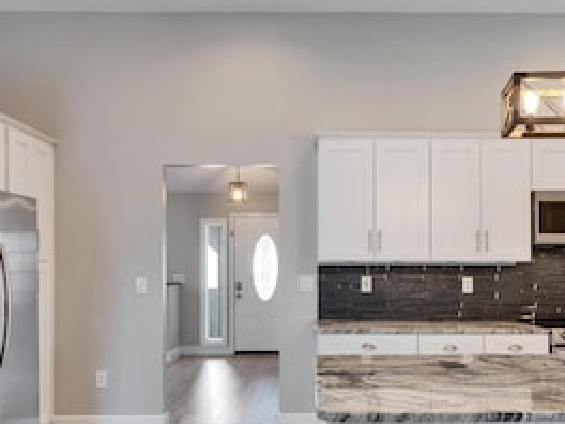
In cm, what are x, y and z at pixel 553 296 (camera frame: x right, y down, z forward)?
(212, 67, 480)

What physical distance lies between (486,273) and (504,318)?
1.23 feet

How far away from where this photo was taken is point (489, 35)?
16.4 feet

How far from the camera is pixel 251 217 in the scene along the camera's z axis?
359 inches

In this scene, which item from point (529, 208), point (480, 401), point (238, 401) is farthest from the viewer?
point (238, 401)

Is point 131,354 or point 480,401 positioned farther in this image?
point 131,354

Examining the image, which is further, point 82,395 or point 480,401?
point 82,395

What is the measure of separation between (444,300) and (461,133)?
4.19 ft

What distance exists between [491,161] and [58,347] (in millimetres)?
3581

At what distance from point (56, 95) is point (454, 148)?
309cm

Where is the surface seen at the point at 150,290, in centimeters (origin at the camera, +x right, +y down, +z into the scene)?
(-102, 63, 506)

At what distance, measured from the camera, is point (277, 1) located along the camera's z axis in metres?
4.95

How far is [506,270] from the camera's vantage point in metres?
4.84

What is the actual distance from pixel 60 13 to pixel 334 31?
6.97 feet

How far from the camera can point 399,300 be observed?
192 inches

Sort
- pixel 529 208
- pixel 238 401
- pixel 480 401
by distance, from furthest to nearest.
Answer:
pixel 238 401 → pixel 529 208 → pixel 480 401

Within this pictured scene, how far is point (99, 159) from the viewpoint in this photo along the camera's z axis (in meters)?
5.16

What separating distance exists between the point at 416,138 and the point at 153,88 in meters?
2.09

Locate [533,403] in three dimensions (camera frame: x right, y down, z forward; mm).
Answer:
(796, 607, 1924)

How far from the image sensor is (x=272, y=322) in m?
9.05

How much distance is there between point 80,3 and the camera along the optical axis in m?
5.09

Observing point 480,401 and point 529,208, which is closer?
point 480,401

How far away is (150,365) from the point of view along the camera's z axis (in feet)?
16.4
